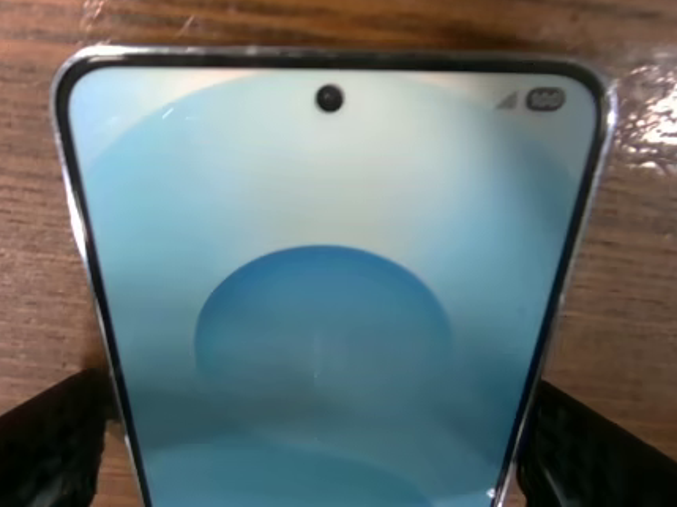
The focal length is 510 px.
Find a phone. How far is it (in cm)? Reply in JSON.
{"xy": [330, 198], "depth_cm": 7.0}
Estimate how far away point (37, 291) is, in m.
0.087
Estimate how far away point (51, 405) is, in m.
0.078
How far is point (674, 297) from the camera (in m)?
0.088
